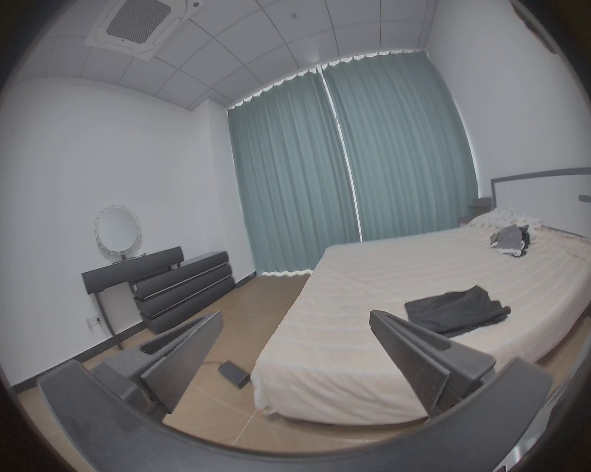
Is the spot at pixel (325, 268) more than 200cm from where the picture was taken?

Nope

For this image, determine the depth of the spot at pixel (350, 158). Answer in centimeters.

178.4cm

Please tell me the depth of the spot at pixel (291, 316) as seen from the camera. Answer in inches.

22.3in

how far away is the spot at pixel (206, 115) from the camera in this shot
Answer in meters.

1.868m

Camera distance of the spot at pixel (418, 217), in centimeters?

163.3cm

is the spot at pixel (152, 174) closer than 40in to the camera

Nope

